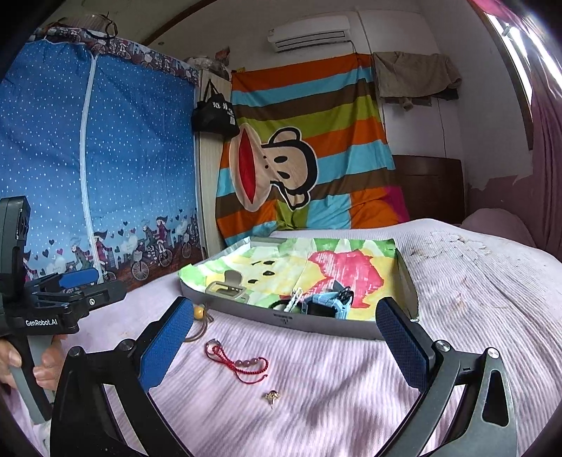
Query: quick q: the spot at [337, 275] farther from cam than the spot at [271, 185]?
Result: No.
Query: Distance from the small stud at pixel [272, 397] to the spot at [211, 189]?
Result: 146.1 centimetres.
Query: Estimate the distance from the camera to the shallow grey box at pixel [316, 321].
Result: 23.1 centimetres.
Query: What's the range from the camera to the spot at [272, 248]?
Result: 50.1 centimetres.
